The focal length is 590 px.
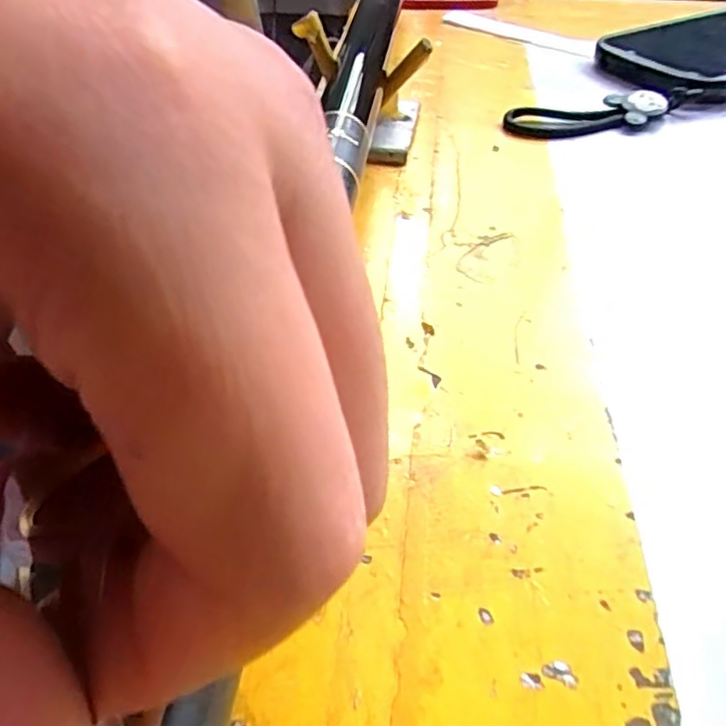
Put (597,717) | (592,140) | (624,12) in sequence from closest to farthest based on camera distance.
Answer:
(597,717)
(592,140)
(624,12)

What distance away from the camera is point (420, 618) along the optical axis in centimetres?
11.7

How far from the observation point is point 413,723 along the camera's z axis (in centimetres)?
10.4

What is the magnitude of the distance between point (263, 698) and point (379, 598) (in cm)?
2.8

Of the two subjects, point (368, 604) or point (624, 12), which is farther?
point (624, 12)

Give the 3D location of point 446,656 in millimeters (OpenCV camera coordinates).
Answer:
(16, 56, 112)

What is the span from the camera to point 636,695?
0.11m

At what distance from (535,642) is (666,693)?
0.078ft

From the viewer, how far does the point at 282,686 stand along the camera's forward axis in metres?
0.11

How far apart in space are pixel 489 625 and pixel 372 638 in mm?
23

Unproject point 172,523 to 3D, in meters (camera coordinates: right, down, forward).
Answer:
(-0.017, 0.014, 0.052)

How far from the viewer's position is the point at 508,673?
0.362 ft

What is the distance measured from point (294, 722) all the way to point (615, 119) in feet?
0.91

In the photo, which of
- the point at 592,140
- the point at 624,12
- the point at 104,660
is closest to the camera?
the point at 104,660

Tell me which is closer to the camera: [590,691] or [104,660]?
[104,660]

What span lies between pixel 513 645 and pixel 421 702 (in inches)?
0.82

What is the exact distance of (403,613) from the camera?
117 mm

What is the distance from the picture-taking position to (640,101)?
0.28 m

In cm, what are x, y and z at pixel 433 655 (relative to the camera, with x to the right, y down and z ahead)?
(1.3, 5.6, 11.2)

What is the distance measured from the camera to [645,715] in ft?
0.35

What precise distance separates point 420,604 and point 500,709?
23 millimetres

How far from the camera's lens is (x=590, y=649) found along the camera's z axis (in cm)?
11.3
